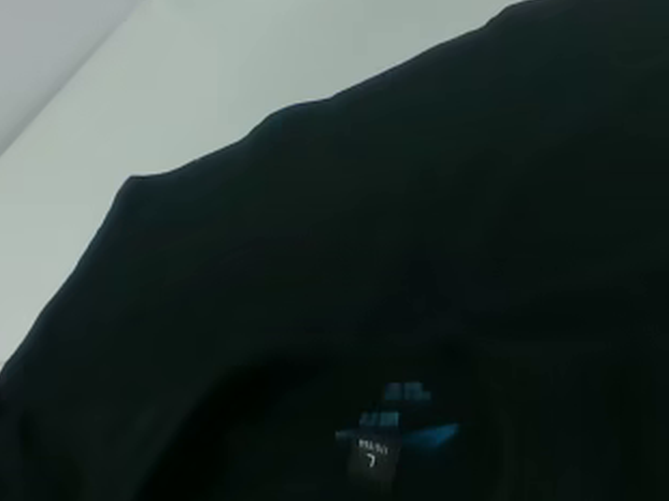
The distance from the camera to the surface at (261, 95) is seven hundred eighty-two millimetres.
The actual distance between the surface at (261, 95) and the surface at (442, 474) is close to four hundred forty-five millimetres.
The camera depth at the surface at (437, 196) is five hundred thirteen millimetres.
